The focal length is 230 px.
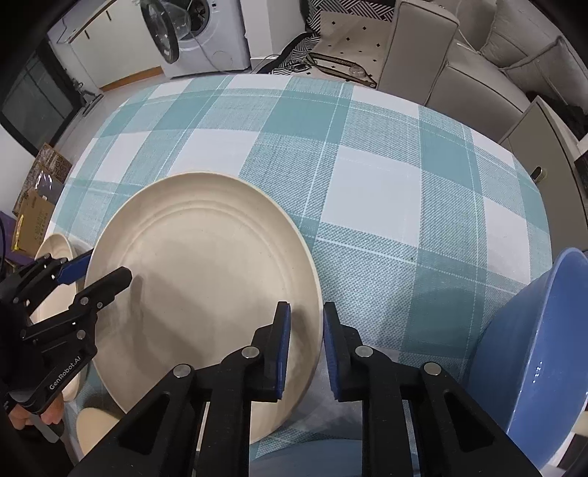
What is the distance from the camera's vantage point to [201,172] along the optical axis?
0.142 m

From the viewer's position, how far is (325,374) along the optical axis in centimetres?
13.2

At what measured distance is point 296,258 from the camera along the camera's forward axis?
0.436 feet

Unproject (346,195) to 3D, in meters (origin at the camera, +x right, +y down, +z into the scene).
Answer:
(0.031, -0.044, 0.164)

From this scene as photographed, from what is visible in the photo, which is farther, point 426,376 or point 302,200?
point 302,200

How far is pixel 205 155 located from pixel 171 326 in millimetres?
149

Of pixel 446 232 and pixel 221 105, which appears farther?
pixel 221 105

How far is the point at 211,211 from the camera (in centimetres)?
15.2

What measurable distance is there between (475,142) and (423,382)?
265mm

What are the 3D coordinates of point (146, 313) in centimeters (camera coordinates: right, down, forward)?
(-12.5, 4.7, 14.2)

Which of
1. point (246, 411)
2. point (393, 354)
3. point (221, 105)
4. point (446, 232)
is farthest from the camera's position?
point (221, 105)

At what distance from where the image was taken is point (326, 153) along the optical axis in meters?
0.174

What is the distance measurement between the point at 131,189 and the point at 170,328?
0.149 meters

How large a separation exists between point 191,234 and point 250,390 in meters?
0.126

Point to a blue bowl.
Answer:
(533, 349)

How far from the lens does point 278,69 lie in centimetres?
82.7

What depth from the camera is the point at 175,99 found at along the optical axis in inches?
8.19

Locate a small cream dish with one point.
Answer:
(96, 426)

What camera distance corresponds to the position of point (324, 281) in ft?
0.486
